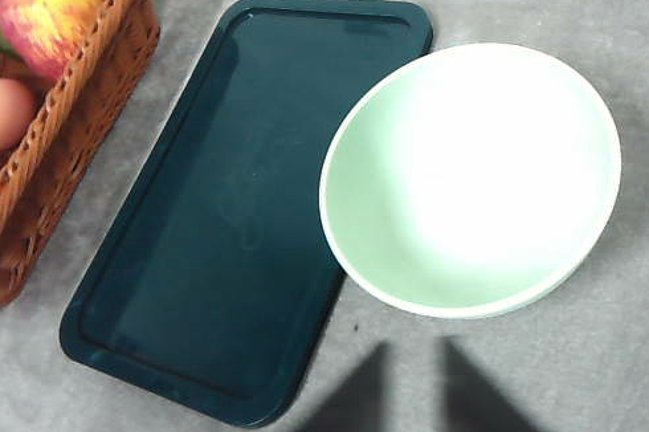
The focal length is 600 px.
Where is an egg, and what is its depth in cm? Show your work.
Position in the image: (5, 100)
Endpoints: (7, 78), (7, 147)
Apparent size = 147 - 78 = 69 px
Real size ~ 4.9 cm
Depth = focal length * real size / apparent size = 600 * 4.9 / 69 = 42.6 cm
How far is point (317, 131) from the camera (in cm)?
36.7
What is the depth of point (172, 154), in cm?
39.3
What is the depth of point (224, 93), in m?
0.403
